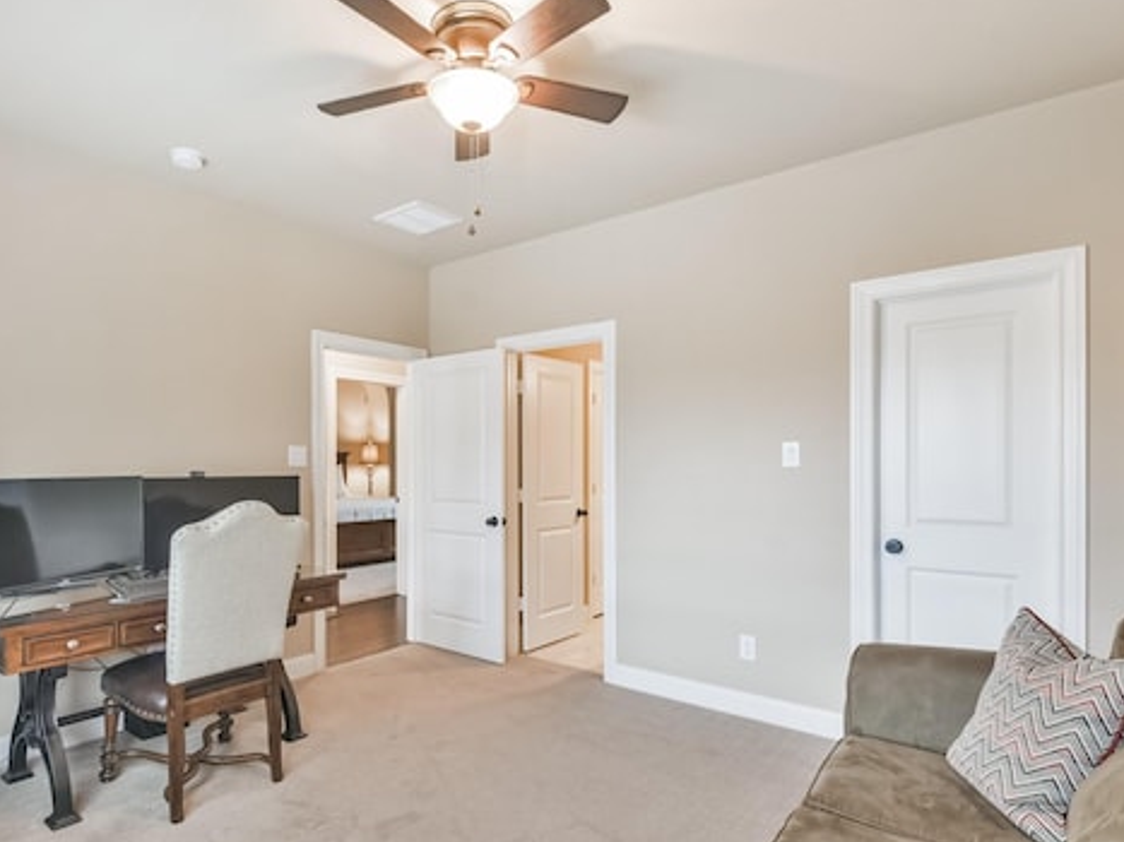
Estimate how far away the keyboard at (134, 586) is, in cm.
285.4
